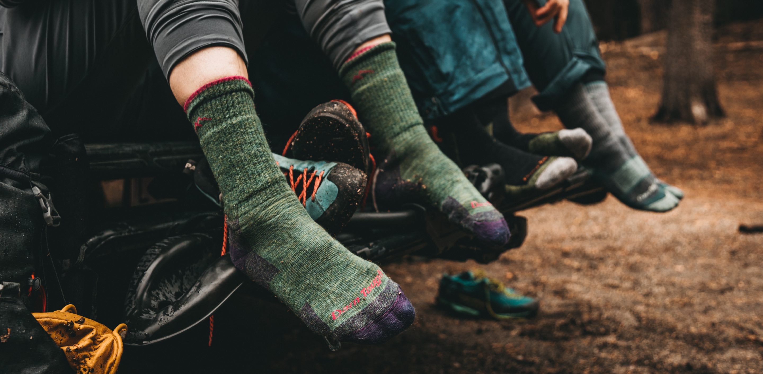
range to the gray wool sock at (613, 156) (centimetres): 164.3
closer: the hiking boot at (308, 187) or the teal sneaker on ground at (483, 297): hiking boot
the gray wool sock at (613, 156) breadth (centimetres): 9.7
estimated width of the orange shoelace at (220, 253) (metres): 0.004
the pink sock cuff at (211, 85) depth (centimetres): 93.9
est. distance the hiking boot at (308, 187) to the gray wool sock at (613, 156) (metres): 0.903
